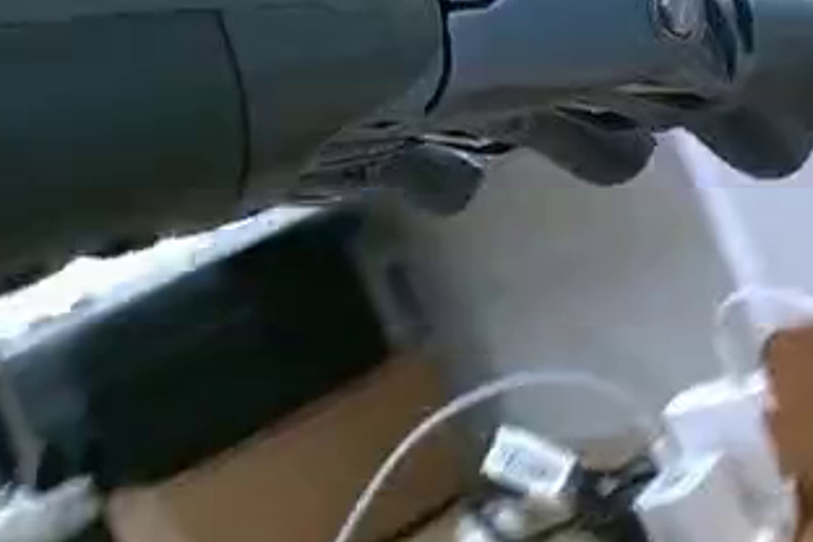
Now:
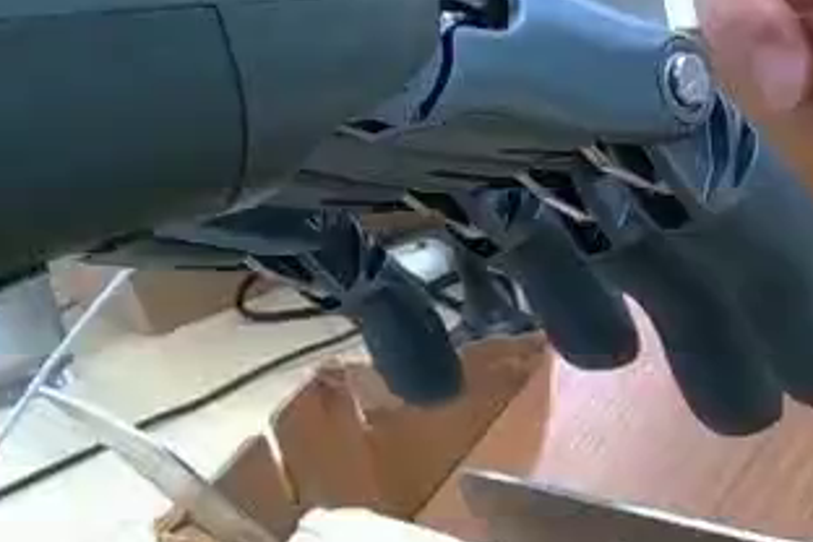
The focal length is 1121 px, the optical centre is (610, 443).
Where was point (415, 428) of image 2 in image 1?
out of view
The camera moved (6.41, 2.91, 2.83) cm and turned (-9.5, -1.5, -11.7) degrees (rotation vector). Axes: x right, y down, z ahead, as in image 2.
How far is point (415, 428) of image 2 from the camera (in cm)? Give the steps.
In image 1: out of view, so can't triangulate
Estimated depth ~ 27.0 cm
